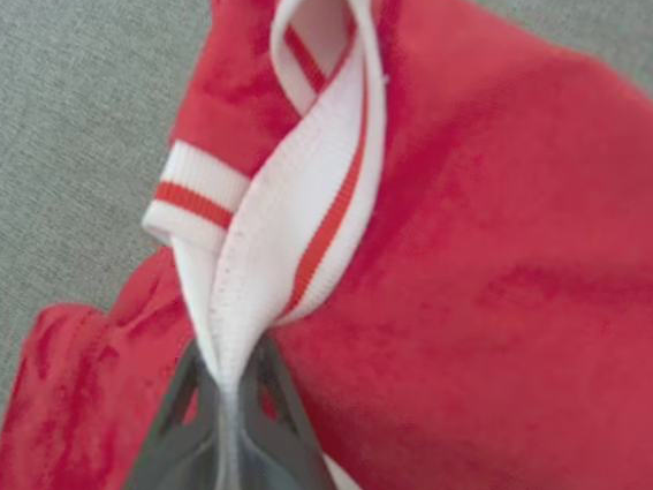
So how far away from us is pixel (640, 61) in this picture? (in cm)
15.3
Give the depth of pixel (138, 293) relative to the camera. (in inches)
5.8
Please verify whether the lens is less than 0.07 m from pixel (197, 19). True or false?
False.
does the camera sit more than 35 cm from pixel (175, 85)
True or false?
False.
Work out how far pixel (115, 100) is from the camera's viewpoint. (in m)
0.172
